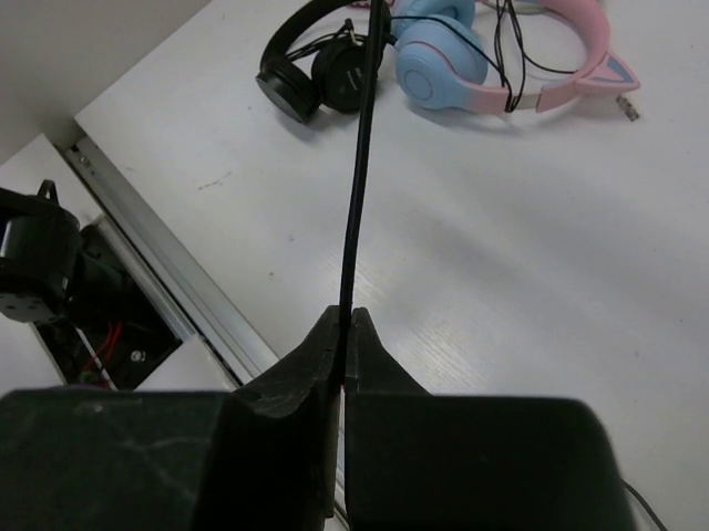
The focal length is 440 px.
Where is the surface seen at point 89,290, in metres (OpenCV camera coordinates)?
(-0.246, 0.025, 0.386)

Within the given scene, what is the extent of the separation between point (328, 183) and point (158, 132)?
0.800 feet

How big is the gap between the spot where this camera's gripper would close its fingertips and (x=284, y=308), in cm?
25.7

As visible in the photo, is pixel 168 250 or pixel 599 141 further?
pixel 168 250

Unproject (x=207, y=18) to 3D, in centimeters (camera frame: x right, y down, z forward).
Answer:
(-21.6, -33.7, 59.3)

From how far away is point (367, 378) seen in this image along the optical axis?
84mm

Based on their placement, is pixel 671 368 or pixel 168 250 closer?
pixel 671 368

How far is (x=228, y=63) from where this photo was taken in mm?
547

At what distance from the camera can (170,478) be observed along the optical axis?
3.0cm

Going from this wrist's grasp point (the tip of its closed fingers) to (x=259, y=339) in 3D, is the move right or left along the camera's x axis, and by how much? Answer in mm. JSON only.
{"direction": "left", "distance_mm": 88}

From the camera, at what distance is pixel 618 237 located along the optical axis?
354 mm

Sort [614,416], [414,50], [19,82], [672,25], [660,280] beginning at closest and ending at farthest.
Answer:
[614,416] → [660,280] → [414,50] → [672,25] → [19,82]

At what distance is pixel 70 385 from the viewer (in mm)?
410

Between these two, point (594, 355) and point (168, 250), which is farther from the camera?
point (168, 250)

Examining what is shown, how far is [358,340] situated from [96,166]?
1.877ft

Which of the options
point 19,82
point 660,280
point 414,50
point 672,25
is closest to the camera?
point 660,280

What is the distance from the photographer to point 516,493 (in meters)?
0.029

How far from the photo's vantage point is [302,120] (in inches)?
17.68

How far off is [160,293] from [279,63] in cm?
25.8

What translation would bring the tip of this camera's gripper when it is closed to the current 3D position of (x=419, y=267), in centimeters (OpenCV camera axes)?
(5.4, -1.5, 23.3)

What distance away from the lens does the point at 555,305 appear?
1.126 feet

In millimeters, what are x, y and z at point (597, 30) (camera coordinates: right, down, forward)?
(220, -219, 404)

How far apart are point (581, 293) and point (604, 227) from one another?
0.063m

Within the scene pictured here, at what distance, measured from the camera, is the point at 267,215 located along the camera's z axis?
1.448 feet

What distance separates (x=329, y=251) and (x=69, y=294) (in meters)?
0.226

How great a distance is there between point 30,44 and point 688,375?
28.36 inches

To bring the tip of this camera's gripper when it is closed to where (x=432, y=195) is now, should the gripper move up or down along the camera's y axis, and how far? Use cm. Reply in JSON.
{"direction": "up", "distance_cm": 8.2}
